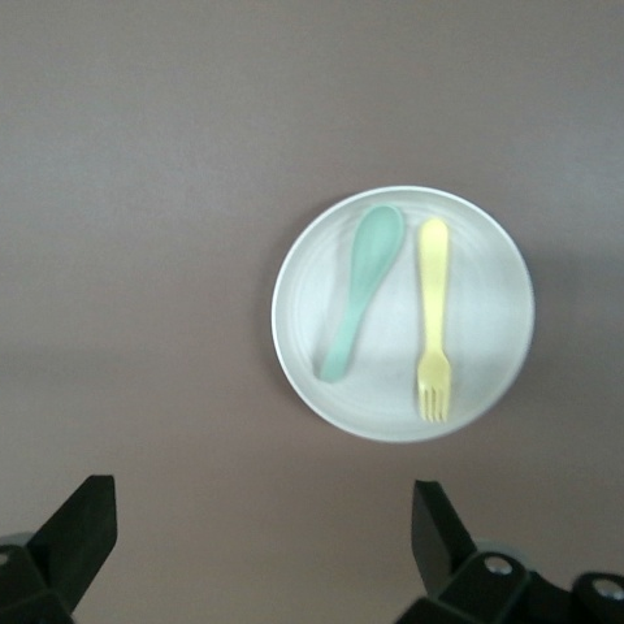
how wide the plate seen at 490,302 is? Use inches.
8 inches or so.
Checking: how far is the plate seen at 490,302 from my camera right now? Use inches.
It's about 16 inches away.
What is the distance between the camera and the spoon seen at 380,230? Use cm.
39 centimeters or so.
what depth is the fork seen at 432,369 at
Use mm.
408 millimeters, roughly.
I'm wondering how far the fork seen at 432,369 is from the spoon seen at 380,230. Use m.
About 0.12 meters apart.
